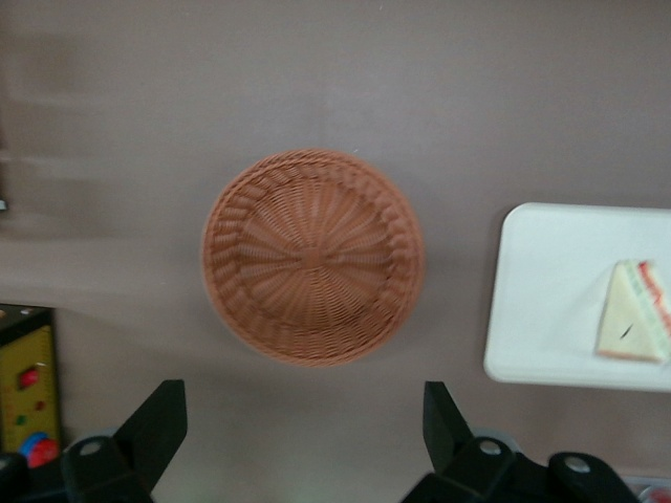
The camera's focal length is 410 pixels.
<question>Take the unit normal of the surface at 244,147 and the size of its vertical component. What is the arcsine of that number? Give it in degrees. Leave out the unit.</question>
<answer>90</answer>
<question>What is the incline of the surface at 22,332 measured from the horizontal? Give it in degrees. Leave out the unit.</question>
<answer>85</answer>
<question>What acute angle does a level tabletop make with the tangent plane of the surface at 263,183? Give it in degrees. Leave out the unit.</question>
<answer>56</answer>
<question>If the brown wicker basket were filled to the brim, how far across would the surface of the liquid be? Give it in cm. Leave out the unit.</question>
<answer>27.4</answer>
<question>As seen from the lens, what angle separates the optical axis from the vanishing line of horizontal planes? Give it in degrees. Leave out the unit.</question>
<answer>79</answer>
